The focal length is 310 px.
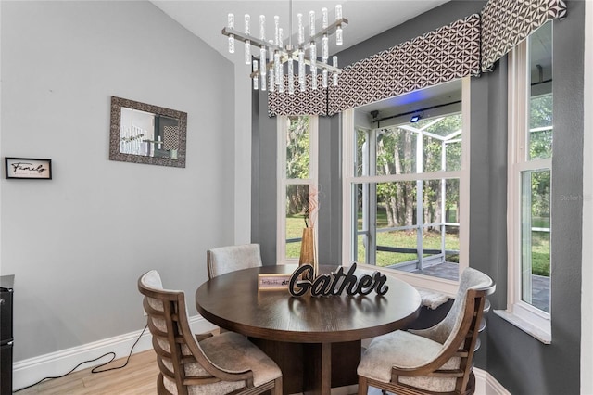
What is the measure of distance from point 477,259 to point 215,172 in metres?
2.43

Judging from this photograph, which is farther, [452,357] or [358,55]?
[358,55]

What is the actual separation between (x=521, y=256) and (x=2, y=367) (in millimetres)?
3134

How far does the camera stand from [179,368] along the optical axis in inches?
51.8

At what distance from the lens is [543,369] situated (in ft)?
5.07

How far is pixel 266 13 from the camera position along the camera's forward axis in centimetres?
260

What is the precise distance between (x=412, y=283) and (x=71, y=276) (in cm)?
267

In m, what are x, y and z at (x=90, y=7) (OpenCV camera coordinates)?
(-1.61, -1.48, 2.43)

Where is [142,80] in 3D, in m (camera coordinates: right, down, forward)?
(-1.34, -1.02, 2.71)

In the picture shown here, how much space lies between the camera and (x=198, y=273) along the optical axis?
10.1 ft

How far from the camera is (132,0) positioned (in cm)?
264

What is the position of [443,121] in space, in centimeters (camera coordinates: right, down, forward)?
(115, -59, 244)

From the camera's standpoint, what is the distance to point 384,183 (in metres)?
2.85

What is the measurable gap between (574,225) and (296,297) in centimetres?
134

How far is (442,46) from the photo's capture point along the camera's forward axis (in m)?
2.22

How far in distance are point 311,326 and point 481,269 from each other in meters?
1.40

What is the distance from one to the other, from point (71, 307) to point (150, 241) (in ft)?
2.38

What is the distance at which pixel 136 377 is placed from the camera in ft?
7.46

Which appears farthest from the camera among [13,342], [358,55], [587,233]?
[358,55]

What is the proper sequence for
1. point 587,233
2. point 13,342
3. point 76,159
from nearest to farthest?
point 587,233 → point 13,342 → point 76,159

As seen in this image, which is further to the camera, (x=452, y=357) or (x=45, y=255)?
(x=45, y=255)

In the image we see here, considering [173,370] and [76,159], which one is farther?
[76,159]

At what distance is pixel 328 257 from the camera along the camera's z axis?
9.95 feet
